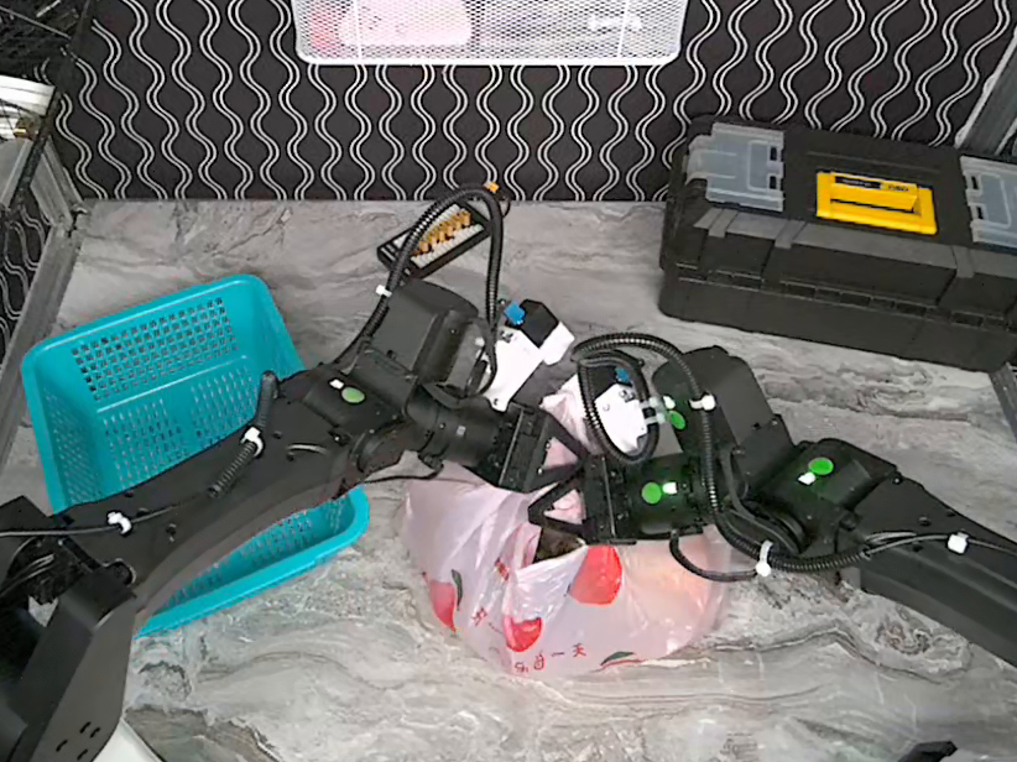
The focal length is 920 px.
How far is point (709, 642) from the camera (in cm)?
87.3
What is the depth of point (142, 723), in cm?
83.1
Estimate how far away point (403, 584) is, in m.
0.91
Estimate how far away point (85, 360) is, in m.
0.99
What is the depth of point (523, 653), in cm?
78.0
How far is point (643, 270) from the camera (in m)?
1.16
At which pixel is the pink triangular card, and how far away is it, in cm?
(384, 10), 88.9 cm
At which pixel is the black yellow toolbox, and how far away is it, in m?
(979, 240), 0.955 m
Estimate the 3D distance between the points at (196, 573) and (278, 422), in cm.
10.9
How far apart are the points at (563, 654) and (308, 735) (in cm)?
24.0
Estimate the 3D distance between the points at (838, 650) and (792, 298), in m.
0.36
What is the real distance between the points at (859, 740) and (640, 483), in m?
0.36
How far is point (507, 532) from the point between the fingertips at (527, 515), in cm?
3.4
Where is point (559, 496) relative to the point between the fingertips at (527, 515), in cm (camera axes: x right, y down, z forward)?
2.4, -2.0, -2.2
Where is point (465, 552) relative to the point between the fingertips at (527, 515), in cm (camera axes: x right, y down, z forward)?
-5.2, 4.0, 3.2
